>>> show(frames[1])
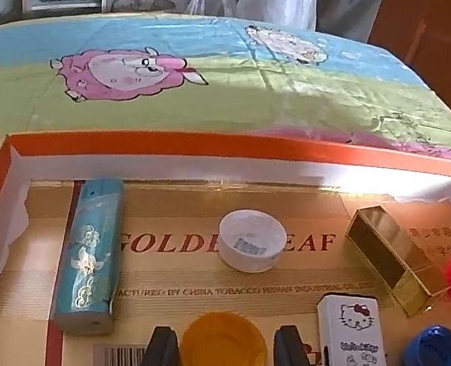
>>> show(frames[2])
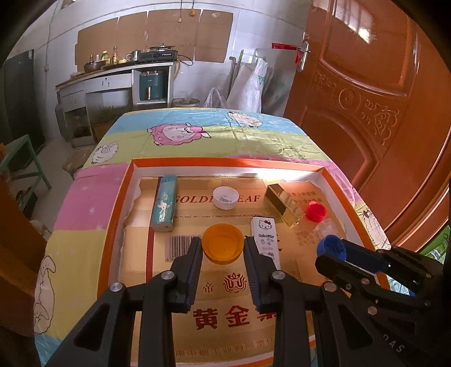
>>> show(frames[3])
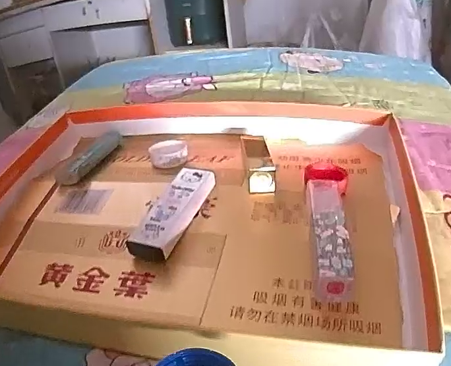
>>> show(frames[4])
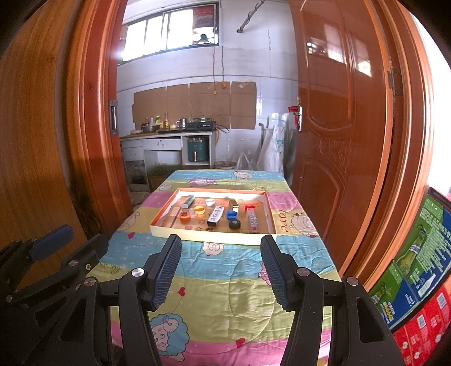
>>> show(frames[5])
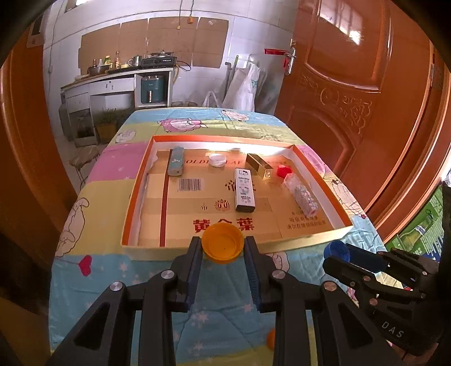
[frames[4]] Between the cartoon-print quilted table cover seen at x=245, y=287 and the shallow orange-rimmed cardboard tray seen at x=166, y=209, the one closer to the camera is the cartoon-print quilted table cover.
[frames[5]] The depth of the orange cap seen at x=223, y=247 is 0.12 m.
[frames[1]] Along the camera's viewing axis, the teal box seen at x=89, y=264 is 0.14 m out.
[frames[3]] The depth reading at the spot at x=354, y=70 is 0.52 m.
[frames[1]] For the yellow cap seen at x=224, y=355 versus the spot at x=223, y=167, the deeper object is the spot at x=223, y=167.
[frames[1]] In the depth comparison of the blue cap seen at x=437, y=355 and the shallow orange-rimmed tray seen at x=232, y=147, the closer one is the blue cap.
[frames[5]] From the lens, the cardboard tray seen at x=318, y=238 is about 0.19 m away.
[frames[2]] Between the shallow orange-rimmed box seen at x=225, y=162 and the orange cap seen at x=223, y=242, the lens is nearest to the orange cap.
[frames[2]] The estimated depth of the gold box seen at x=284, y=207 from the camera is 0.20 m.
